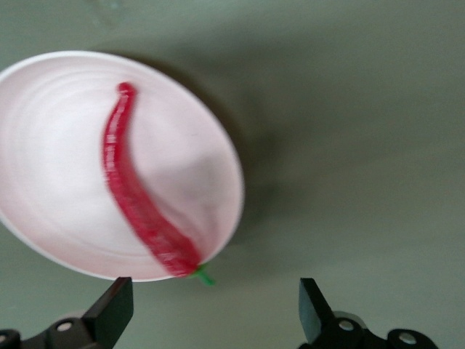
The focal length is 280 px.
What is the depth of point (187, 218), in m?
0.248
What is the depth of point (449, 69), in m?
0.194
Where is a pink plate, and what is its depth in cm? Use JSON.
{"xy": [58, 138], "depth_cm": 21.3}
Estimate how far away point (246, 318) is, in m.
0.328
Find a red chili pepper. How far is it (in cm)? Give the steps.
Location: (134, 196)
Edges: (112, 113), (175, 275)
Apparent span = sqrt((175 - 112)**2 + (275 - 113)**2) = 174 px
Actual span ~ 14.1 cm
Depth = focal length * actual span / apparent span = 280 * 14.1 / 174 = 22.7 cm
